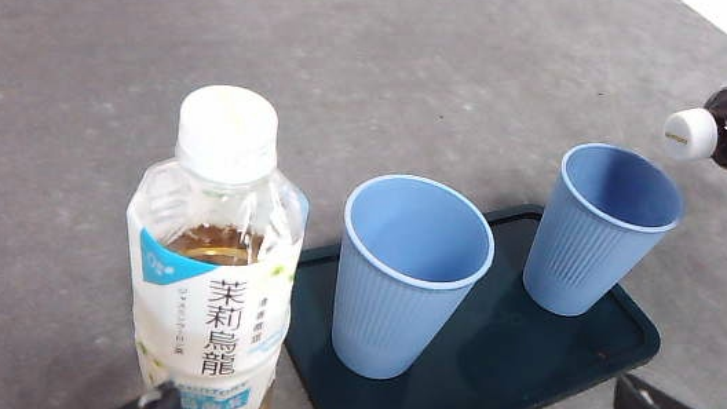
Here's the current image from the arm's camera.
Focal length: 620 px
<question>If you read the photo like a line of English text, does the bottle at 216,218 come after or before the middle? Format: JSON</question>
<answer>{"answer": "before"}</answer>
<question>To extend this photo's scene beyond the gripper, continuing away from the bottle at 216,218, should I add canvas on the right or left edge? Format: JSON</question>
<answer>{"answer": "right"}</answer>
<question>Is the white cap at 226,145 in the direction the gripper goes when it moves right in the camera image? Format: JSON</question>
<answer>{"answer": "no"}</answer>
<question>If the hand sits mid-frame, which side of it, right or left, has more room to spare because of the white cap at 226,145? Format: JSON</question>
<answer>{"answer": "right"}</answer>
